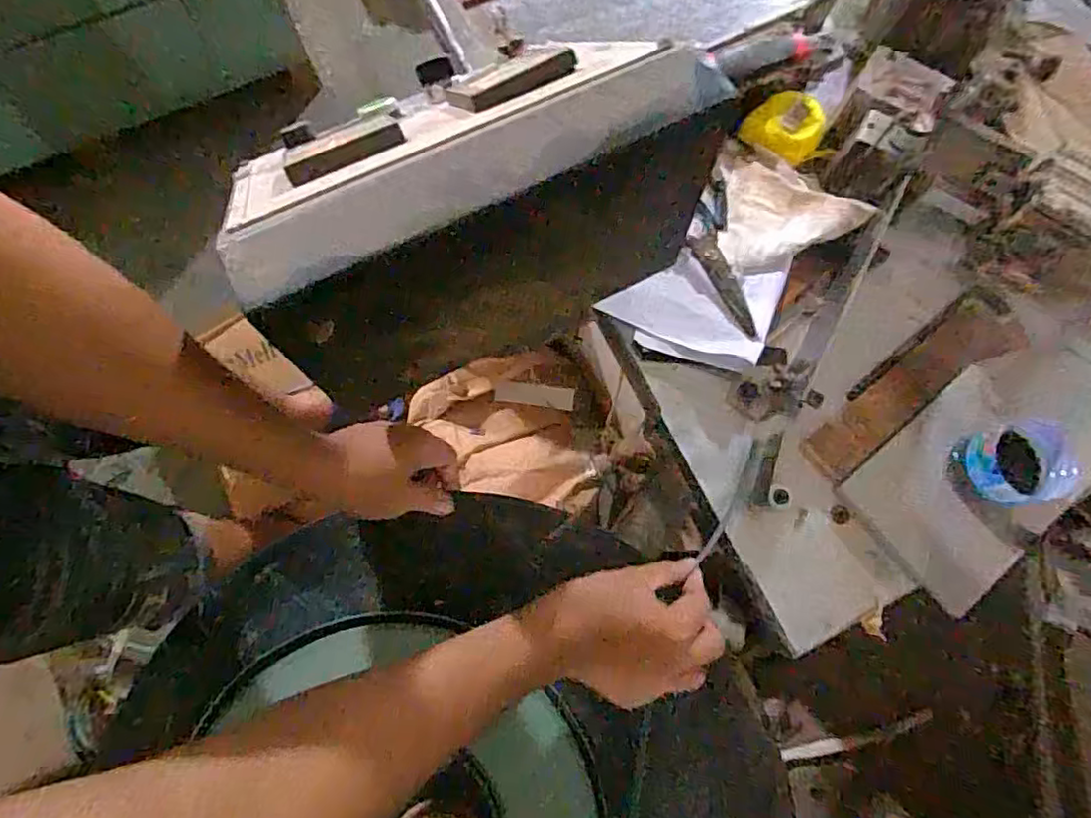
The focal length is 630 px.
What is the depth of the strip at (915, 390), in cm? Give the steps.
Endpoints: (810, 462), (1006, 315)
Physical span ≈ 23.8 cm
Span in pixels = √((1006 - 810)² + (462 - 315)²) = 245 px
Distance from the camera = focal length × physical span / span in pixels = 630 × 23.8 / 245 = 61.2 cm
